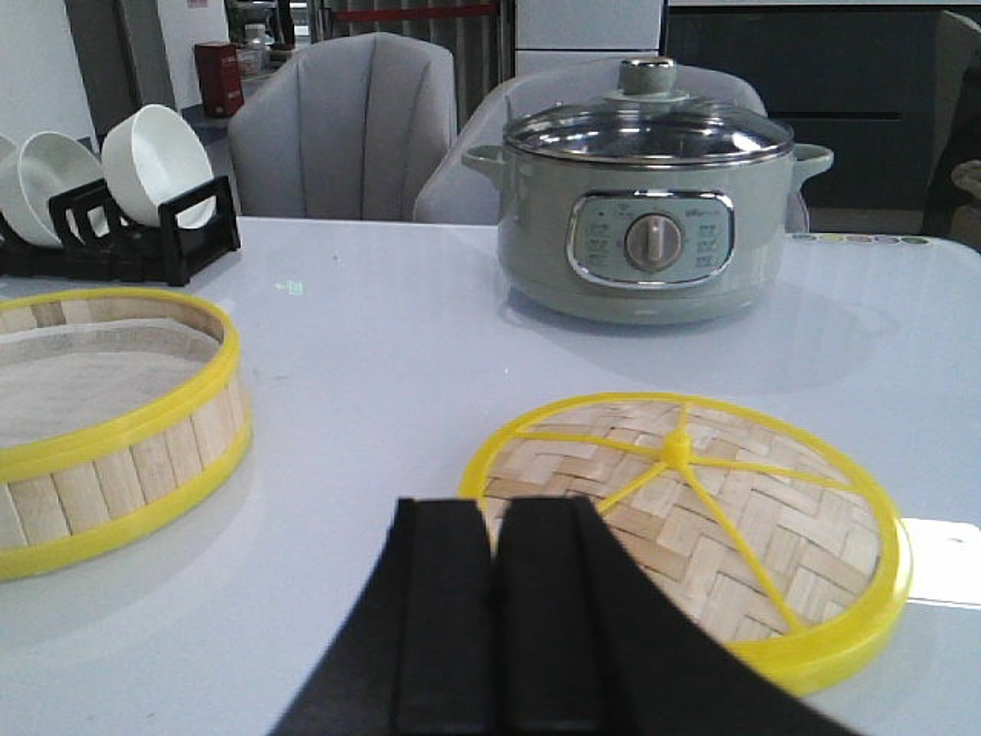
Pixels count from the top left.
1. The pot @ <650, 212> less wide than 20 inches? Answer in JSON.
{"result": true}
